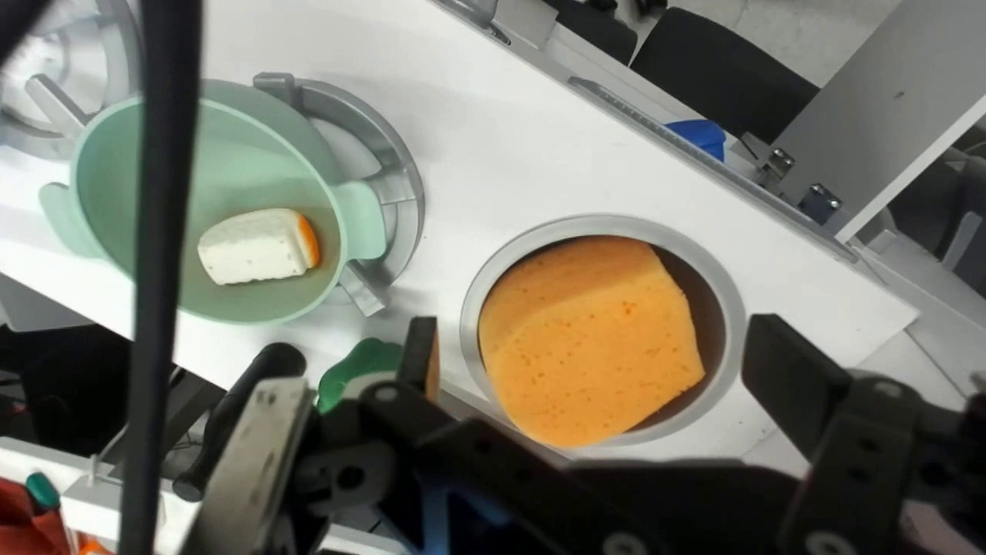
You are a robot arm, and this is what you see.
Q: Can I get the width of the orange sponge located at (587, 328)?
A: The estimated width of the orange sponge located at (587, 328) is 11.5 cm.
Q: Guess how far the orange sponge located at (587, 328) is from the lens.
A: In camera coordinates, the orange sponge located at (587, 328) has a depth of 30.5 cm.
